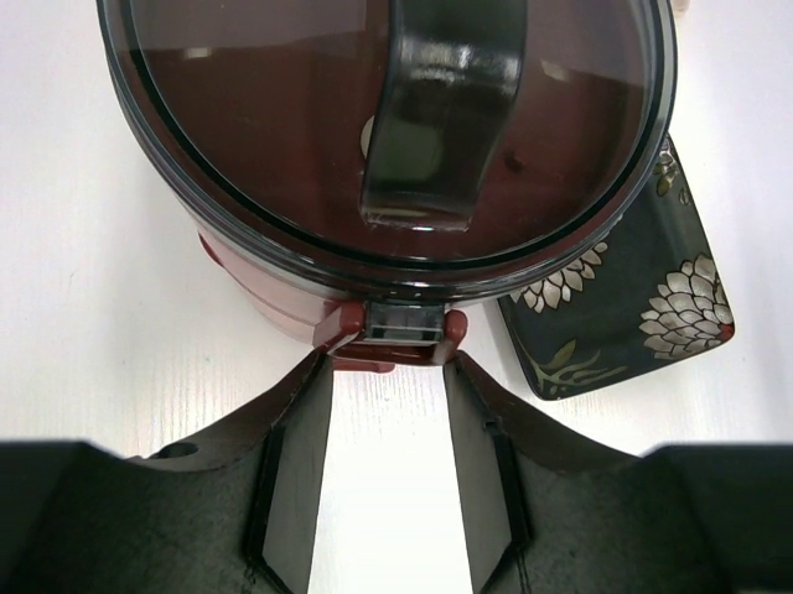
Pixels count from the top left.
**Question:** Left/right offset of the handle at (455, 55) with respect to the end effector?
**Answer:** 0.01 meters to the right

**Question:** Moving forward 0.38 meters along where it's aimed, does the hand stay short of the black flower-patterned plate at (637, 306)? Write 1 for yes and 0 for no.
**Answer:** 0

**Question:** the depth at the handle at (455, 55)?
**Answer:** 0.08 meters

